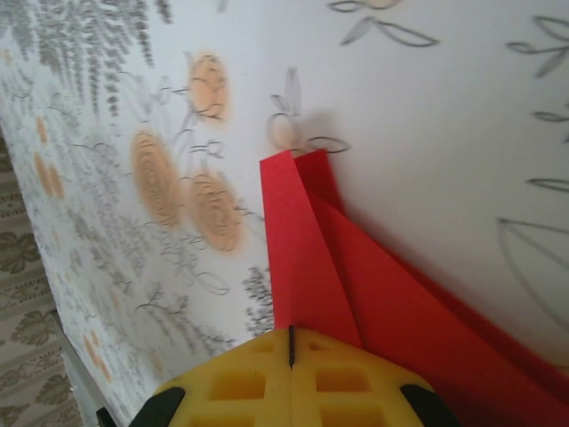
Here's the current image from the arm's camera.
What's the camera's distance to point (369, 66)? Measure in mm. 64
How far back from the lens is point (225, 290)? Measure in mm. 127
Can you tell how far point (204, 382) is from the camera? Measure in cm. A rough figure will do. 6
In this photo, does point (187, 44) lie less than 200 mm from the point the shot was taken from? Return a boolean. true
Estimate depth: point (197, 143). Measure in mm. 112
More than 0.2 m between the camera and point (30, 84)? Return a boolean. true
